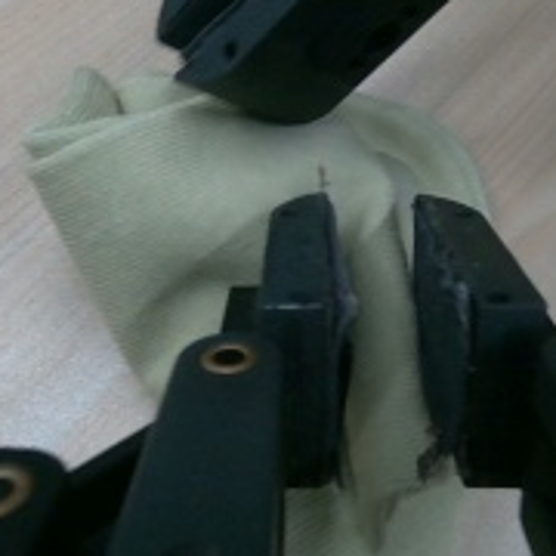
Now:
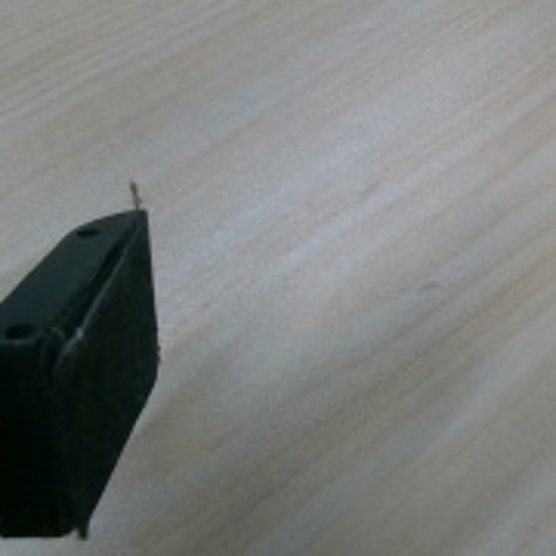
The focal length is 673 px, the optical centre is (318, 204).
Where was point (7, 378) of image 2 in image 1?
on the gripper
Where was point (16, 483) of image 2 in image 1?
on the gripper
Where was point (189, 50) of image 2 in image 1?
out of view
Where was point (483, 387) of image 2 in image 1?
out of view
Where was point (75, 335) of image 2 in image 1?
on the gripper
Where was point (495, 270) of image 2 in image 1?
out of view
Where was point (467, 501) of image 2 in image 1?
out of view
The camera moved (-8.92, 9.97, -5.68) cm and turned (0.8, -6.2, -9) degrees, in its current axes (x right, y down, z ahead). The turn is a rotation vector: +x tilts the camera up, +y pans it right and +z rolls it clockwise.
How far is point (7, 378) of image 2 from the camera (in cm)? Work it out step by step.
Same point in image 1: it moves with the camera, so can't triangulate
Estimated depth ≈ 6.5 cm
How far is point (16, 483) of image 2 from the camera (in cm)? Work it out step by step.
Same point in image 1: it moves with the camera, so can't triangulate
Estimated depth ≈ 6.7 cm
